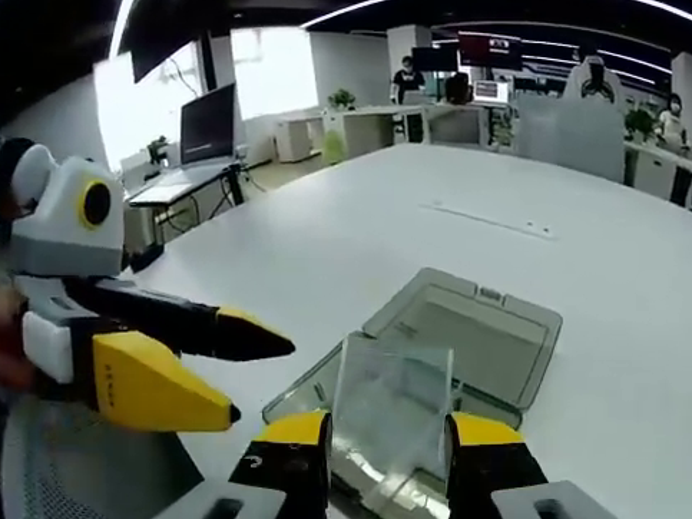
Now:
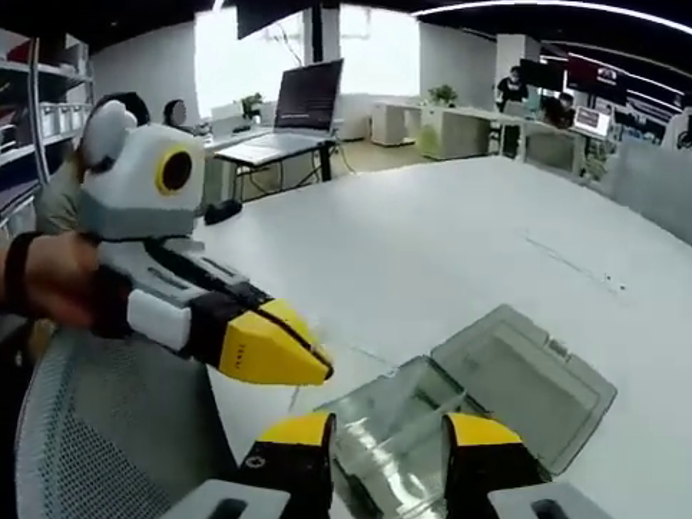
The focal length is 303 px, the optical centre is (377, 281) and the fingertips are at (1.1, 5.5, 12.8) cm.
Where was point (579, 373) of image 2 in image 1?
[519, 311]
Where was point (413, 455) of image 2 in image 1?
[375, 435]
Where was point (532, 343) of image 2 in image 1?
[463, 296]
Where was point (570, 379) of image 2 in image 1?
[513, 319]
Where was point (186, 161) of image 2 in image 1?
[105, 193]
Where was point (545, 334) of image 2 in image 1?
[472, 285]
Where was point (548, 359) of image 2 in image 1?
[484, 307]
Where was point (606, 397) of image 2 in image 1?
[553, 327]
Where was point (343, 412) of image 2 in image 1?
[296, 405]
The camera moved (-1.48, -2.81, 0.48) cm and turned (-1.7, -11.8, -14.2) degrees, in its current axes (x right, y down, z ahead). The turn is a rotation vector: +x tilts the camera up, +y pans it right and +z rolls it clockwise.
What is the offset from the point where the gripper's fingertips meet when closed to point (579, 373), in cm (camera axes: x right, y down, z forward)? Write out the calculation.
Match in image 1: (519, 311)
Lens distortion: too large to triangulate
Depth ≈ 24.1 cm
Right of the camera ≈ 20.0 cm
Down from the camera ≈ 9.1 cm
Offset = (right, down, depth) - fingertips = (20.0, 9.1, 24.1) - (1.1, 5.5, 12.8) = (18.9, 3.6, 11.3) cm
Would closing now pinch that exact spot? no
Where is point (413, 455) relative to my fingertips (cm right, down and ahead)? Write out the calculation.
Match in image 1: (375, 435)
Lens distortion: too large to triangulate
Depth ≈ 22.9 cm
Right of the camera ≈ 3.1 cm
Down from the camera ≈ 14.9 cm
Offset = (right, down, depth) - fingertips = (3.1, 14.9, 22.9) - (1.1, 5.5, 12.8) = (2.0, 9.4, 10.1) cm
Would closing now pinch that exact spot? no
